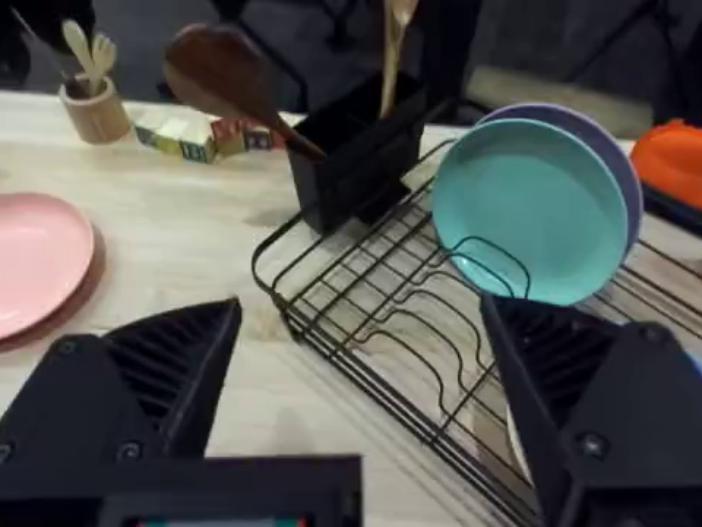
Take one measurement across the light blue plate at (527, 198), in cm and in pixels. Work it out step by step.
Actual size ≈ 17.0 cm
Opposite edges: (433, 194), (627, 225)
Apparent size = √((627 - 433)² + (225 - 194)²) = 196 px
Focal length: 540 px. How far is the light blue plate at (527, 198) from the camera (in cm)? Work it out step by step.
Depth = focal length × actual size / apparent size = 540 × 17.0 / 196 = 46.8 cm
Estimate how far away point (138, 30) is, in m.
2.31
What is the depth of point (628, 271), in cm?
54.1
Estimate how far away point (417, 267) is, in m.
0.53
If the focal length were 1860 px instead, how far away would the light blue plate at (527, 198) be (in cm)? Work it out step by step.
Depth = focal length × actual size / apparent size = 1860 × 17.0 / 196 = 161.3 cm
